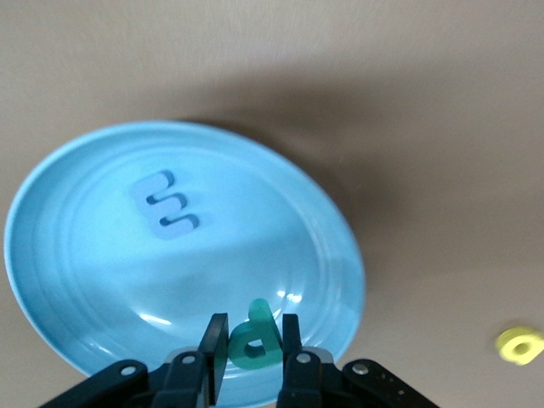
The surface at (500, 225) sits 18.8 cm from the camera.
The range from the camera to the surface at (475, 295) is 20.9 cm.
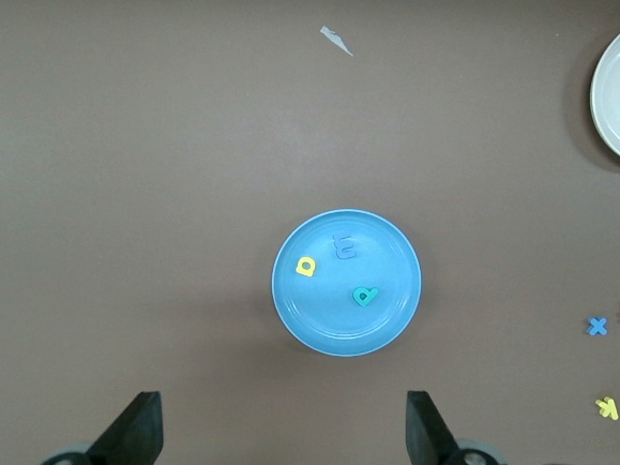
The surface at (422, 70) sits 55.6 cm from the camera.
The range from the camera to the surface at (576, 233) is 57.3 cm.
